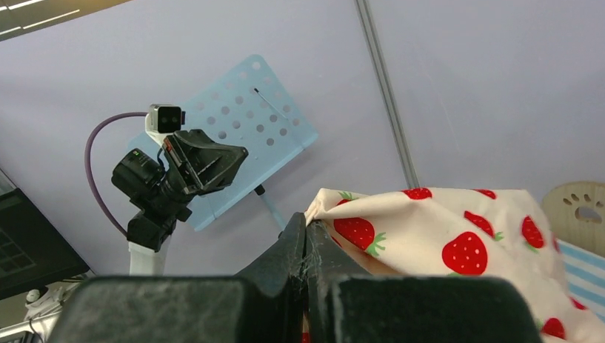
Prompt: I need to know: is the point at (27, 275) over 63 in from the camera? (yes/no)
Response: no

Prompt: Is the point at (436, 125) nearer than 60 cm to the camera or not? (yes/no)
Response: no

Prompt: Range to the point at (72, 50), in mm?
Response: 717 mm

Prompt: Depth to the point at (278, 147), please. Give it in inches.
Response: 32.9 in

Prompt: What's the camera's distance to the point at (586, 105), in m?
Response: 0.636 m

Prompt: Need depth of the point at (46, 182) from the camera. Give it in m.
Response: 0.740 m

